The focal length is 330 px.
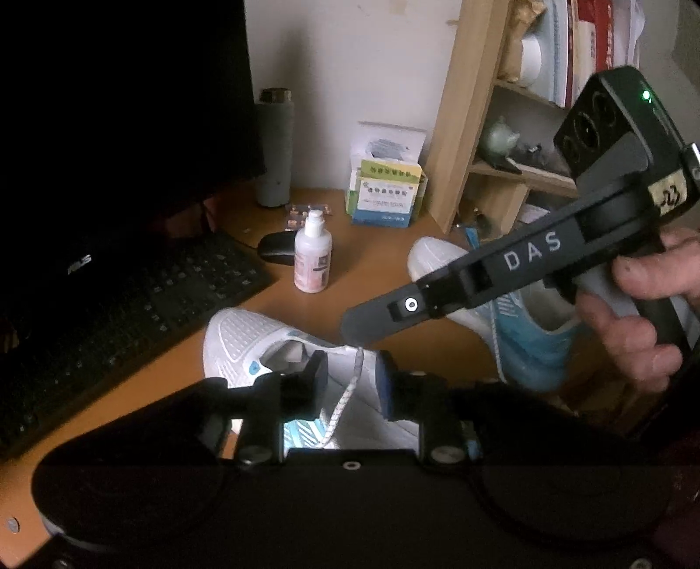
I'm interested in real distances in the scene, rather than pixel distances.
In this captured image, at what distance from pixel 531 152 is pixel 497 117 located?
0.395 feet

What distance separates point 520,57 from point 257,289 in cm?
54.3

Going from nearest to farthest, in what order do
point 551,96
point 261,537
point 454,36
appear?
point 261,537 → point 551,96 → point 454,36

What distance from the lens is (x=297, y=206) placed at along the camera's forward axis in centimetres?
57.6

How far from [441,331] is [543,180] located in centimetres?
39.3

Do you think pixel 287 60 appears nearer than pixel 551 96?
No

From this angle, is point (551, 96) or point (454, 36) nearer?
point (551, 96)

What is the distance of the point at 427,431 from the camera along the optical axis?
68 millimetres

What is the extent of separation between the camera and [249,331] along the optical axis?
0.290 m

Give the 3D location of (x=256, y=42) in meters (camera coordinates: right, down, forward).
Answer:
(-0.168, -0.425, 0.443)

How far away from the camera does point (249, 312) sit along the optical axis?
31.7 cm

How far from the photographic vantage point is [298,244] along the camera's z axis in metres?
0.380

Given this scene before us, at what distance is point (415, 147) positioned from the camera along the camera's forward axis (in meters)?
0.567

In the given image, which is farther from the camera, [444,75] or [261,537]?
[444,75]

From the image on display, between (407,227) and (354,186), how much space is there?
12.5cm

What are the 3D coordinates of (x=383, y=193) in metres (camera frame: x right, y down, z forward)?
(0.053, -0.147, 0.521)

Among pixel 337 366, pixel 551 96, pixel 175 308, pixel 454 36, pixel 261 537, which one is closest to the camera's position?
pixel 261 537

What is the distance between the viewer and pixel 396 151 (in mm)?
571

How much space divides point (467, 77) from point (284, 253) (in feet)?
1.369

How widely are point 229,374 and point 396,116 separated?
0.542 m

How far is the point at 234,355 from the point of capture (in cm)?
27.3

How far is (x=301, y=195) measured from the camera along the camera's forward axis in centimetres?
62.3

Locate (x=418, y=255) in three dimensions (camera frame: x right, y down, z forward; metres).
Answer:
(0.091, -0.039, 0.440)
